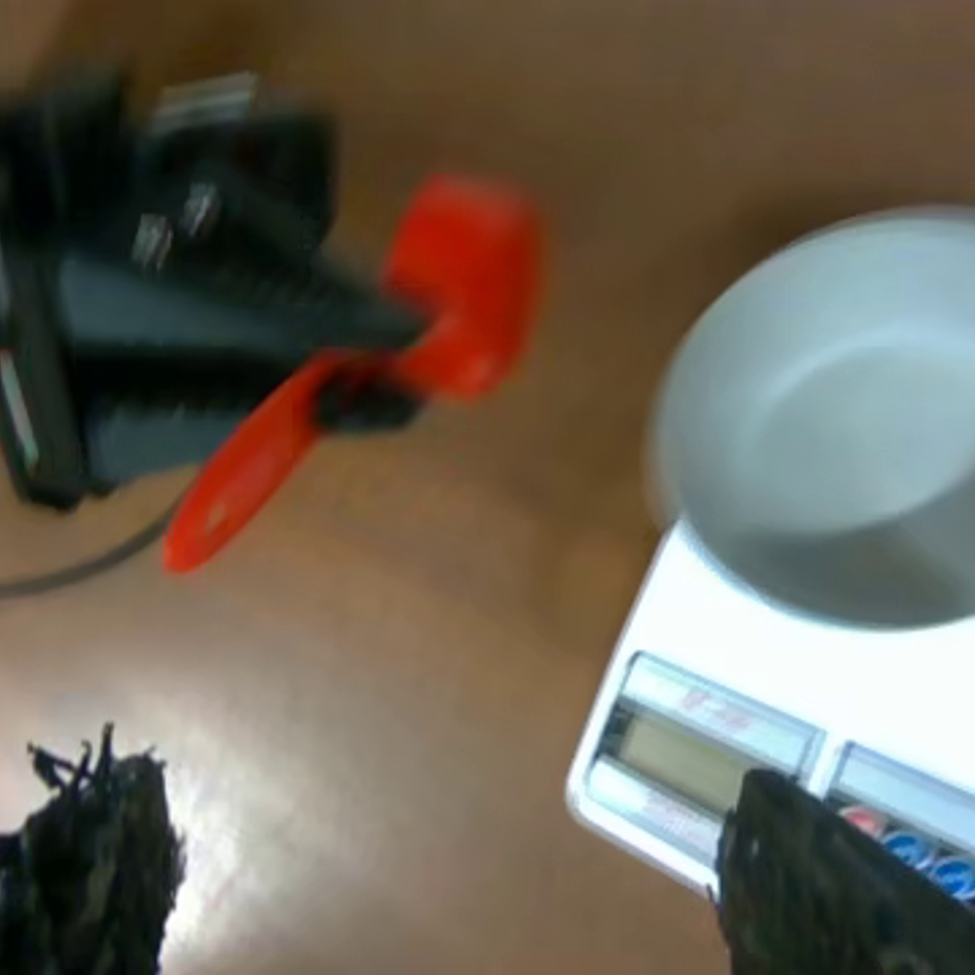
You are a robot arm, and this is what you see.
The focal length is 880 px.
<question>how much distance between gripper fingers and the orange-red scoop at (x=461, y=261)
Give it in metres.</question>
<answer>0.144</answer>
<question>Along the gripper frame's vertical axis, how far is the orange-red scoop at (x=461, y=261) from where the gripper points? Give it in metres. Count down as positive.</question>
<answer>-0.033</answer>
